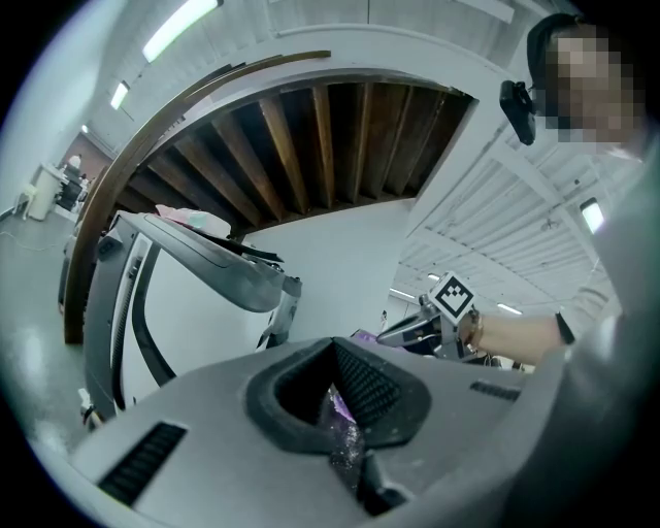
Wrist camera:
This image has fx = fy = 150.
Out of the surface at x=239, y=179 and the surface at x=341, y=298, closest to the camera is the surface at x=239, y=179.
Looking through the camera, the surface at x=397, y=197 is about 1.63 m away.
From the surface at x=295, y=266 to the surface at x=314, y=303 it is 0.42 m.
The distance between the lens and the surface at x=295, y=266 is 1.56 m.
The surface at x=438, y=229 lies at roughly 2.14 m from the camera.
The surface at x=341, y=298 lies at a distance from the surface at x=397, y=197 of about 1.29 m.
Looking through the camera, the surface at x=314, y=303 is about 1.47 m away.
